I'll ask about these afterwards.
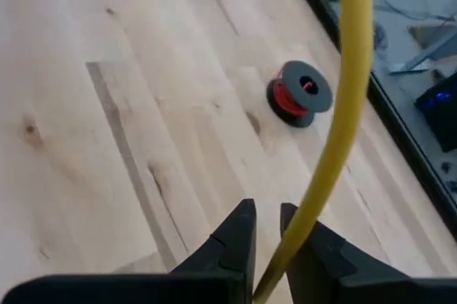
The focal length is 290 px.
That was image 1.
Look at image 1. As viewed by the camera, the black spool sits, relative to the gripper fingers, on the right.
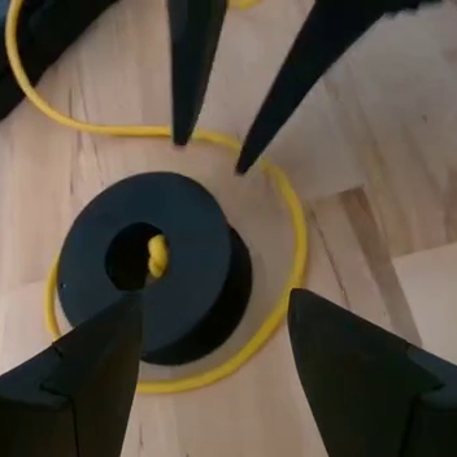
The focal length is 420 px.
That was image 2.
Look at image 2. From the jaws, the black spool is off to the left as seen in the photo.
